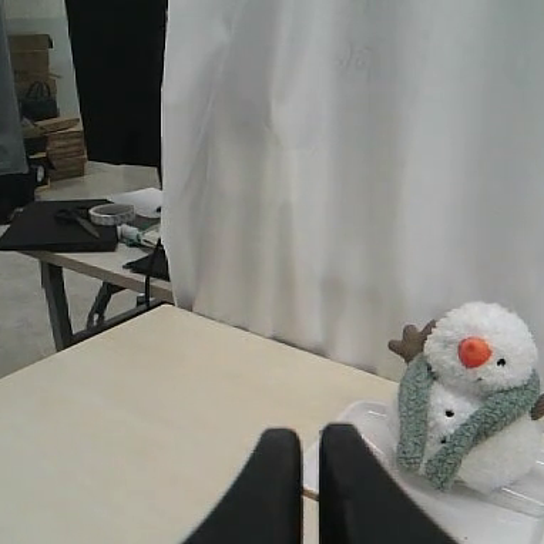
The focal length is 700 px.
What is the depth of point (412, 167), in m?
0.844
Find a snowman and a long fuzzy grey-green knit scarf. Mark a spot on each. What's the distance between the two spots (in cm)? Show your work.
Snowman: at (460, 419), depth ~ 69.6 cm
Long fuzzy grey-green knit scarf: at (504, 406), depth ~ 67.7 cm
Difference in the image plane ~ 4.1 cm
Depth difference = 69.6 - 67.7 = 1.9 cm
Total distance = sqrt(difference in the image plane**2 + depth difference**2) = sqrt(4.1**2 + 1.9**2) = 4.5 cm
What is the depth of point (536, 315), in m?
0.820
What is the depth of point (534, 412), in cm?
70.9
